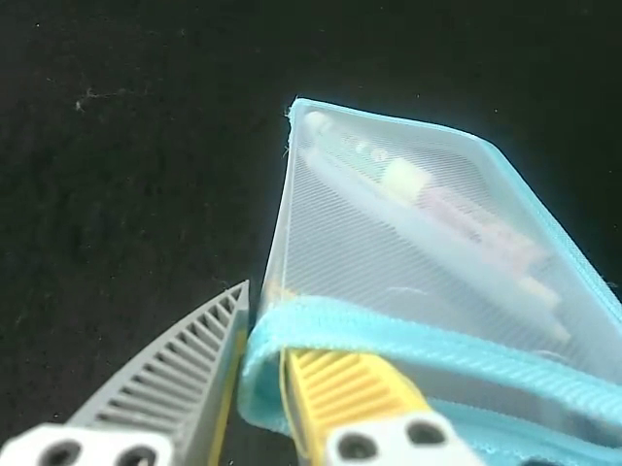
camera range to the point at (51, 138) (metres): 0.320
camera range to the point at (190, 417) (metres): 0.084
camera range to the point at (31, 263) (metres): 0.285
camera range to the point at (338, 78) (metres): 0.315
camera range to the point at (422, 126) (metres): 0.284
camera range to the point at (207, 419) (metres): 0.089
